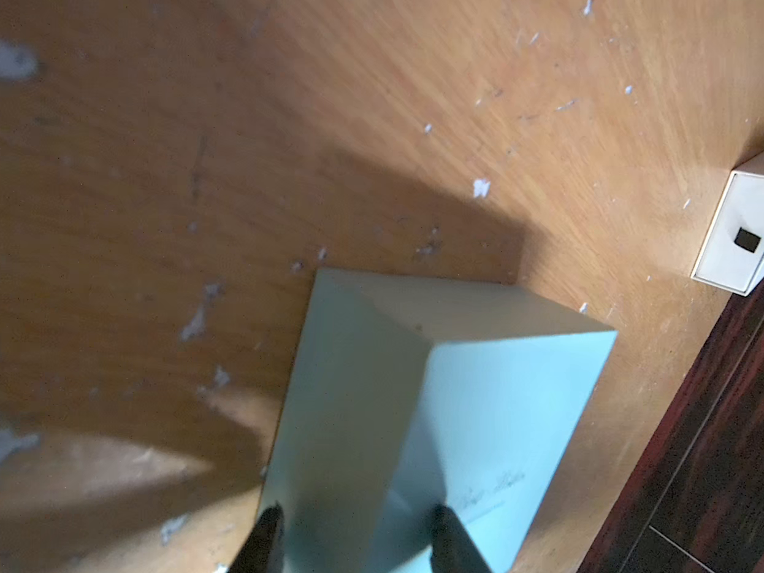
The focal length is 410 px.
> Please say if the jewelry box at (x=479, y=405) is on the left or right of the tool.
Right for the jewelry box at (x=479, y=405).
